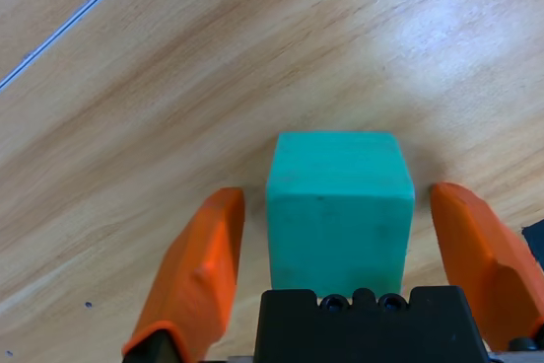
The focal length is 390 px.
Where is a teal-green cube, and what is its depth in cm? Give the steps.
Pixel: (339, 188)
Endpoints: (267, 214), (412, 214)
Span in pixels = 412 - 267 = 145 px
Actual span ≈ 3.9 cm
Depth = focal length × actual span / span in pixels = 390 × 3.9 / 145 = 10.5 cm
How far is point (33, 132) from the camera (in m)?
0.142
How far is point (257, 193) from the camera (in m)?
0.151
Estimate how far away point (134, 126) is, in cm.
13.9
